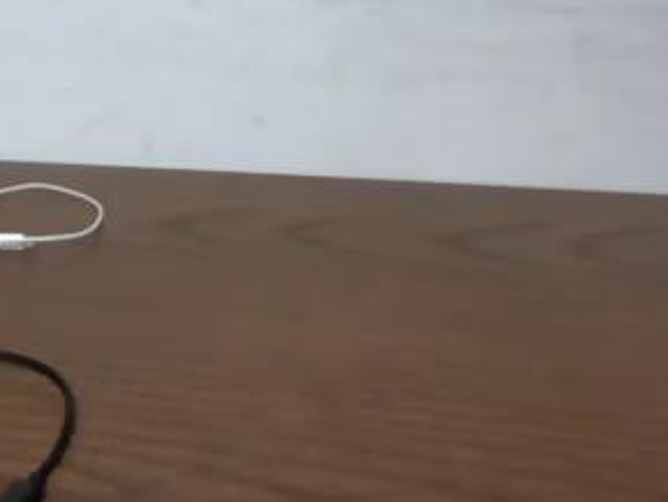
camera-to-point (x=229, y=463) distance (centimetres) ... 33.0
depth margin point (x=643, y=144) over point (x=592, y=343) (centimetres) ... 18.8
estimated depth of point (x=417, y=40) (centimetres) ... 58.3
